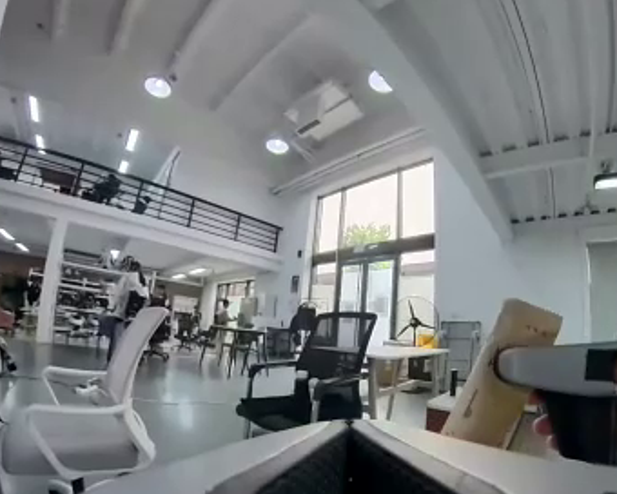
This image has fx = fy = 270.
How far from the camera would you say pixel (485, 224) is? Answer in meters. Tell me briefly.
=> Approximately 3.76 meters.
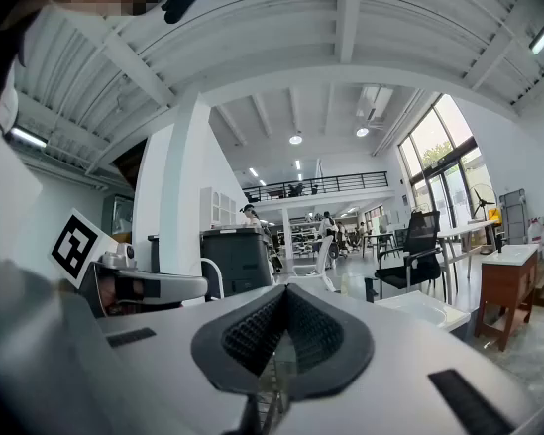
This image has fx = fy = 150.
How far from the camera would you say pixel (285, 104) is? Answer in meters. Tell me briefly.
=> Approximately 4.83 meters.
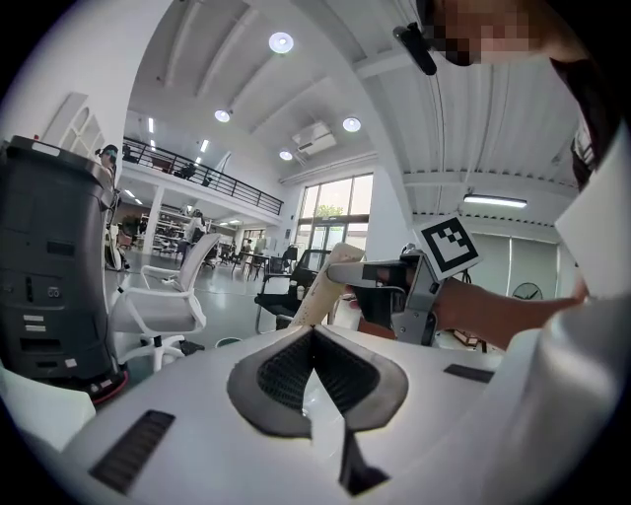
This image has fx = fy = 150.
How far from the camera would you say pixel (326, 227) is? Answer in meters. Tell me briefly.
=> Approximately 5.42 meters.
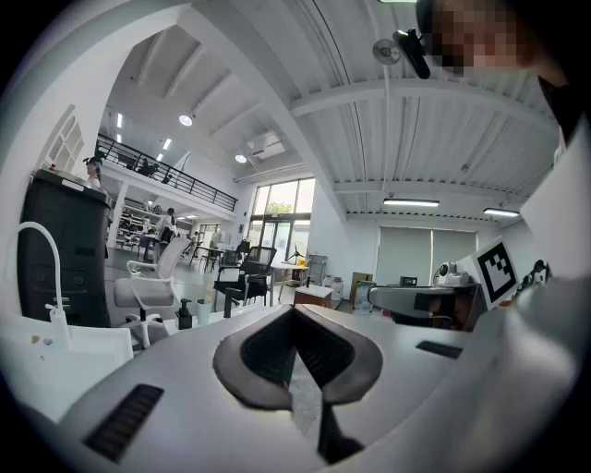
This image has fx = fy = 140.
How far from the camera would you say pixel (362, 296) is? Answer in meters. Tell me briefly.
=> Approximately 3.37 meters.
